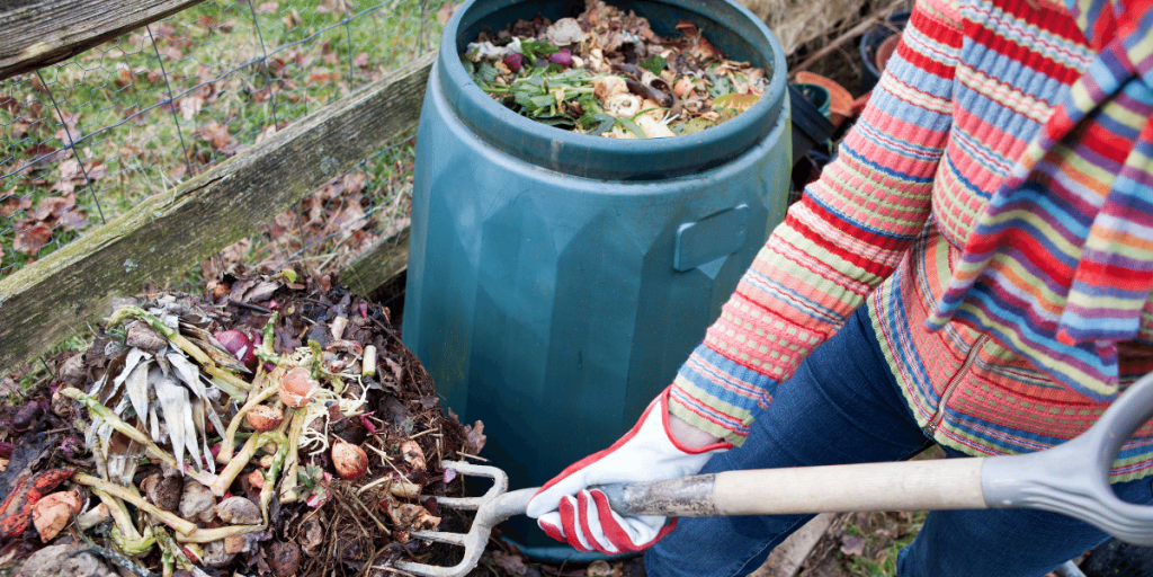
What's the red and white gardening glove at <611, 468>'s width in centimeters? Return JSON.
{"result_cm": 9.8}

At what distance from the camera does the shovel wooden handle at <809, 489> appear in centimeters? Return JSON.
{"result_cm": 88.7}

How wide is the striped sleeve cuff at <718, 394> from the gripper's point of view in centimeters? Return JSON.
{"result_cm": 8.0}

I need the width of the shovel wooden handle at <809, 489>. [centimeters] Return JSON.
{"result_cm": 3.4}

